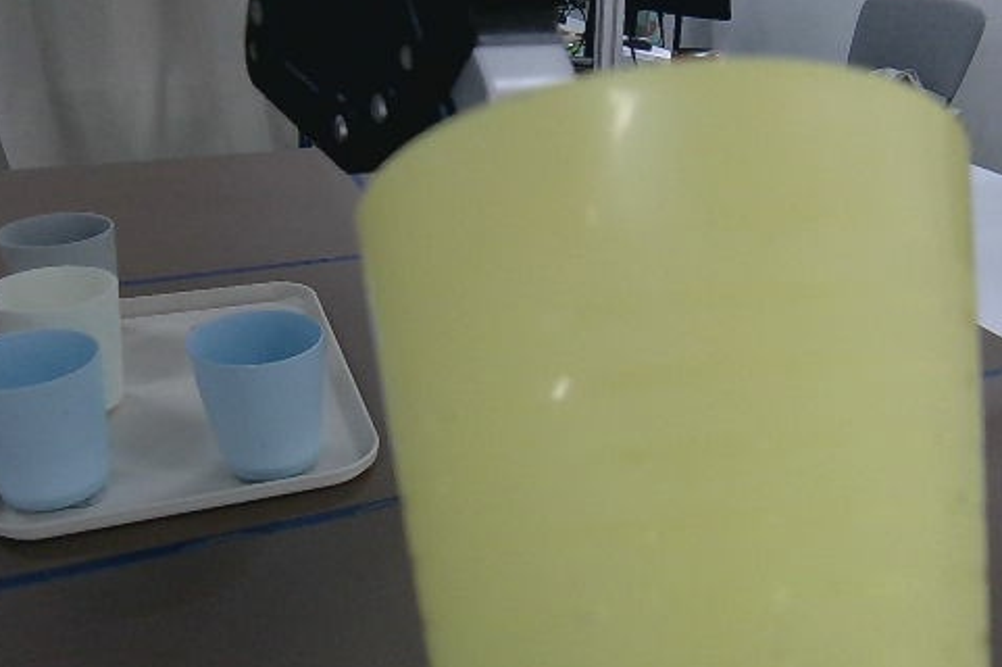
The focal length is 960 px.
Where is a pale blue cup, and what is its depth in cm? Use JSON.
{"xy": [23, 434], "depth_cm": 50.7}
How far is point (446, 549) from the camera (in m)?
0.153
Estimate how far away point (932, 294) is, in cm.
14.9
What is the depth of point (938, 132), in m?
0.154
